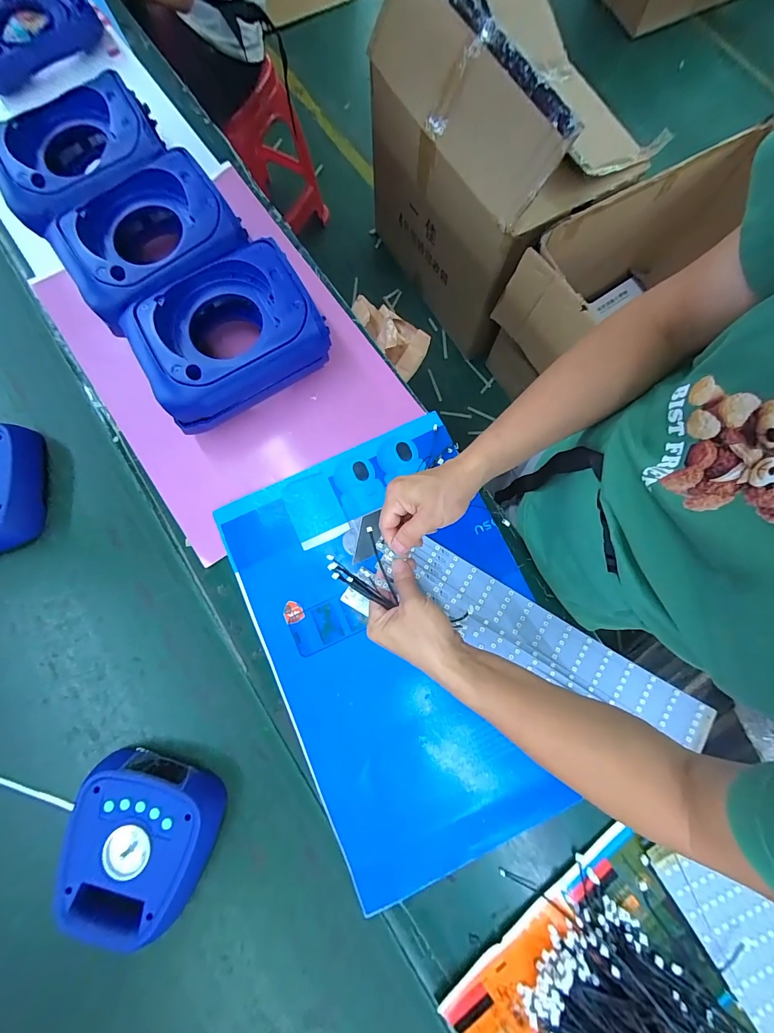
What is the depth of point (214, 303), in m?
0.445
